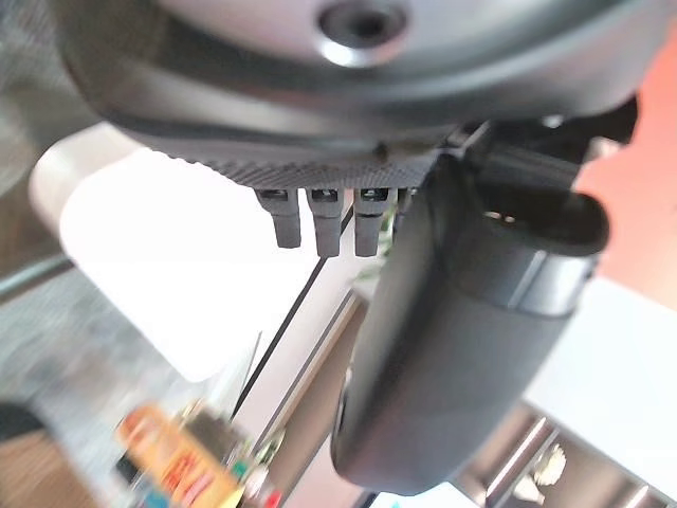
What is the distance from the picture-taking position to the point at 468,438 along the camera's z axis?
0.069 metres

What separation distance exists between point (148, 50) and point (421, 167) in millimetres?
57

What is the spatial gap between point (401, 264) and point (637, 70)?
45 millimetres

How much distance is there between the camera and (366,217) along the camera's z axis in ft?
0.529

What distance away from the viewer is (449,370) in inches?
2.31

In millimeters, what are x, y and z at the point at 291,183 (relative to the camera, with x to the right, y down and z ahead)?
(-18, -24, 93)

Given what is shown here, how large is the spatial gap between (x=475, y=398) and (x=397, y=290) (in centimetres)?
2.6

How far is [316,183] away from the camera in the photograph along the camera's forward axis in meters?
0.091

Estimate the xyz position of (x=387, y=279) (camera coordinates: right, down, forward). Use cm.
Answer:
(0.7, 0.3, 6.8)

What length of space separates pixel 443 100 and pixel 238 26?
0.030m

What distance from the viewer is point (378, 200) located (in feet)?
0.449

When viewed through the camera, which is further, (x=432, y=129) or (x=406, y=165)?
(x=406, y=165)

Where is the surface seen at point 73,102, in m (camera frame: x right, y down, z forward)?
(-0.202, -0.119, 0.229)

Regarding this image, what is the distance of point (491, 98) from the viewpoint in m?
0.048

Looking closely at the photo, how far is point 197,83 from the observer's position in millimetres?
48

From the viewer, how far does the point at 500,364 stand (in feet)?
0.184

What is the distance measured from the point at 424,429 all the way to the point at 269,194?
10.1 centimetres

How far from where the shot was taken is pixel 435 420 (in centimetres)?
6.7

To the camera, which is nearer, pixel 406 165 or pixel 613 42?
pixel 613 42

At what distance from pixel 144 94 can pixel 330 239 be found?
133 millimetres
